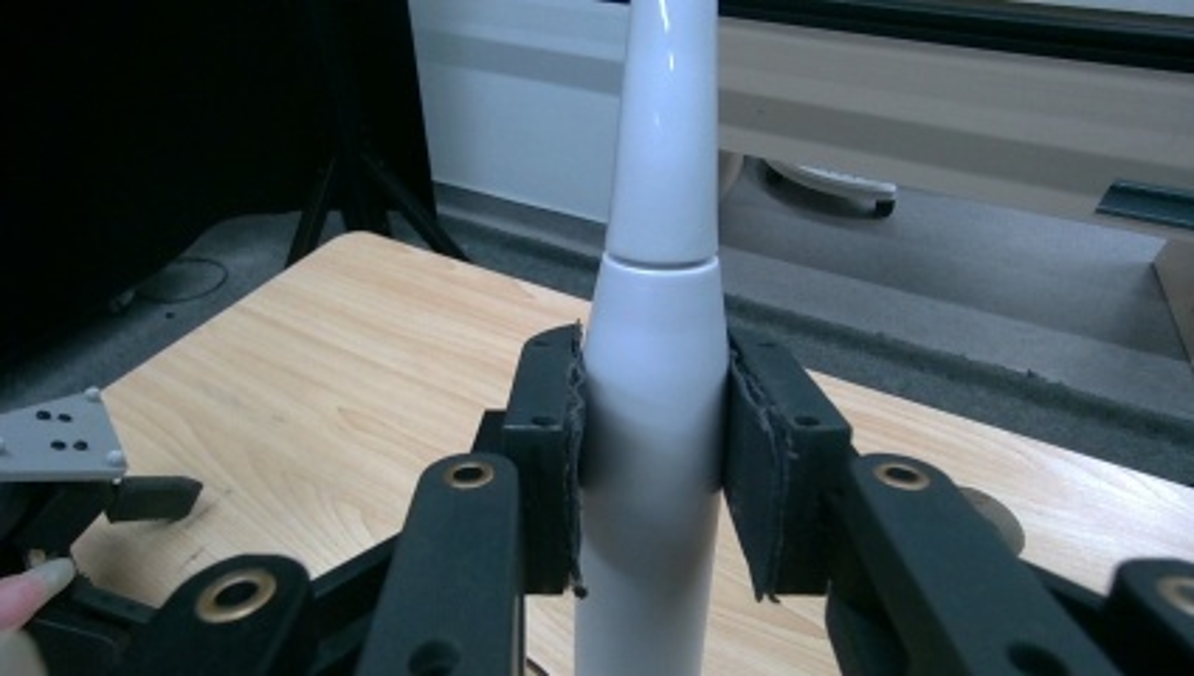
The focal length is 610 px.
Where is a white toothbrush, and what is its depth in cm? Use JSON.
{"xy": [657, 423], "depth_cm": 8.8}
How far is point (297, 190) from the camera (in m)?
1.586
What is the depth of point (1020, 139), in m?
1.060
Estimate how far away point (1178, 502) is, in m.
0.359
